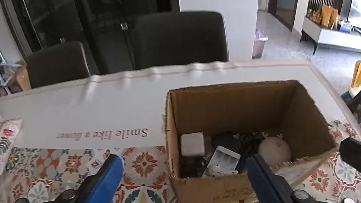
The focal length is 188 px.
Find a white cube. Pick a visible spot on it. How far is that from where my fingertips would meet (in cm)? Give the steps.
Where the fingertips would meet: at (184, 156), depth ≈ 13.1 cm
White cube: at (192, 143), depth ≈ 35.3 cm
Ahead = object depth - fingertip depth = 35.3 - 13.1 = 22.2 cm
Right of the fingertips ≈ 1.5 cm
Down from the fingertips ≈ 3.5 cm
Straight-line distance = √(ahead² + right² + down²) = √(22.2² + 1.5² + 3.5²) = 22.5 cm
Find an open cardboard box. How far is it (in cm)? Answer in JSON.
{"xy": [208, 189], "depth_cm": 22.1}
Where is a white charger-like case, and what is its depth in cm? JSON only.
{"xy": [225, 159], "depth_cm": 32.4}
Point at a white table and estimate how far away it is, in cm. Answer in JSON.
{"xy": [95, 106], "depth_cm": 50.3}
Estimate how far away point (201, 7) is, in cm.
122.5
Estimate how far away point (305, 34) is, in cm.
205.8
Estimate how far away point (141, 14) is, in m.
1.324
